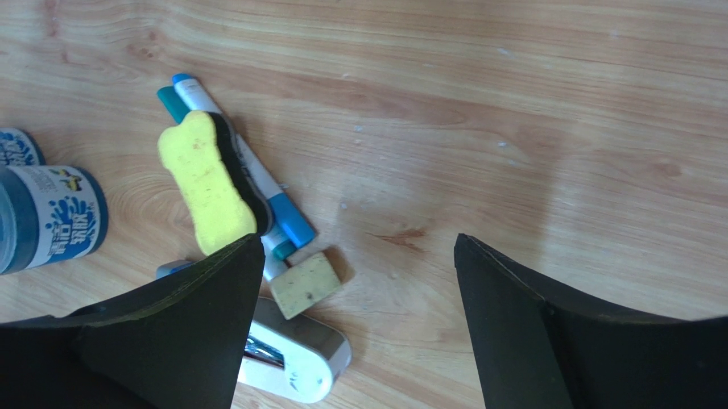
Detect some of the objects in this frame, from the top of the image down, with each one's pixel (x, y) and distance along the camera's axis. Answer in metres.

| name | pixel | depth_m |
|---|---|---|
| yellow sponge eraser | [189, 150] | 0.184 |
| blue paint bottle | [49, 214] | 0.214 |
| teal marker | [281, 247] | 0.195 |
| yellow sponge eraser | [308, 282] | 0.183 |
| white and gray stapler | [300, 358] | 0.178 |

